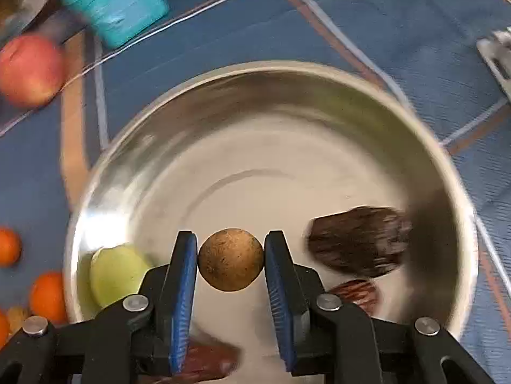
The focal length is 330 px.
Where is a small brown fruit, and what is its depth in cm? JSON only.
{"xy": [232, 253], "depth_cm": 10.8}
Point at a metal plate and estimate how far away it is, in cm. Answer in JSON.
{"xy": [271, 144], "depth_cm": 21.4}
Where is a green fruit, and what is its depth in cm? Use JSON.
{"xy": [116, 273], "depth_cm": 17.3}
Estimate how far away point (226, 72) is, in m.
0.210
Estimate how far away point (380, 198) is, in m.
0.177
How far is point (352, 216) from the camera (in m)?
0.158
